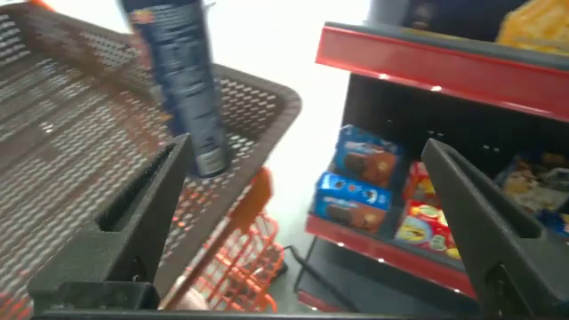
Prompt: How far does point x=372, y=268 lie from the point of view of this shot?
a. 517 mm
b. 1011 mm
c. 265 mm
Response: b. 1011 mm

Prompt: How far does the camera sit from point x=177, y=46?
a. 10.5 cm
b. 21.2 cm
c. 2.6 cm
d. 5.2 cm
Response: b. 21.2 cm

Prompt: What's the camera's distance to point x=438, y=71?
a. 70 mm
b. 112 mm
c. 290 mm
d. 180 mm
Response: c. 290 mm

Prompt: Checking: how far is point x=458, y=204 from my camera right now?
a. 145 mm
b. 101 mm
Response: b. 101 mm

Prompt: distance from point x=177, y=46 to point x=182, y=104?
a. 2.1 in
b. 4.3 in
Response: a. 2.1 in

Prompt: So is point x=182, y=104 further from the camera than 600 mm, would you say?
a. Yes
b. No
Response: b. No

